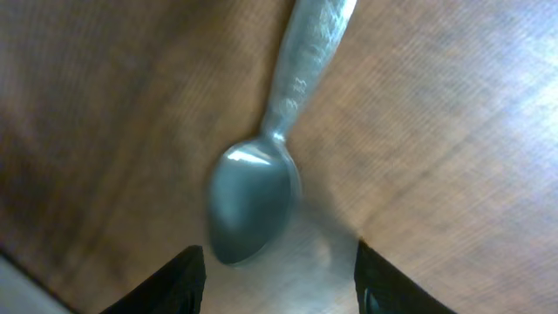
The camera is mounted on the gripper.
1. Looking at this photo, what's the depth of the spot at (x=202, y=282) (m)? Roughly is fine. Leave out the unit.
0.09
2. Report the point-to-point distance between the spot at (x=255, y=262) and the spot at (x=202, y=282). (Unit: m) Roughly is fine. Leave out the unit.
0.02
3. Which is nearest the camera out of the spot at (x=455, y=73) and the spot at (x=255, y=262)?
spot at (x=455, y=73)
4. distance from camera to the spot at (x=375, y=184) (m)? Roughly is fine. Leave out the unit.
0.08
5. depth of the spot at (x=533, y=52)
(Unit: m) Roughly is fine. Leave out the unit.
0.06
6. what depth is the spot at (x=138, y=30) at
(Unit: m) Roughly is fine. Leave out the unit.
0.09
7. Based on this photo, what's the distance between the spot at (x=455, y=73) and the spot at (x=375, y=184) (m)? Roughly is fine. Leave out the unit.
0.04
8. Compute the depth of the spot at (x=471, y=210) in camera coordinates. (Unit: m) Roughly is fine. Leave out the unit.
0.08
